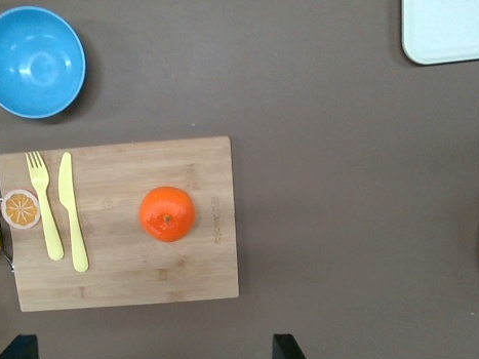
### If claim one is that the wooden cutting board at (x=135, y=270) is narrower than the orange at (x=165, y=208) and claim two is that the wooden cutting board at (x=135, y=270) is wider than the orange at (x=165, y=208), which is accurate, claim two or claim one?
Claim two

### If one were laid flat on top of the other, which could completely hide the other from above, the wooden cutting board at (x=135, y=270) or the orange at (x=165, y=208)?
The wooden cutting board

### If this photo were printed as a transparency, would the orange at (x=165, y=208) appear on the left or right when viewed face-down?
Right

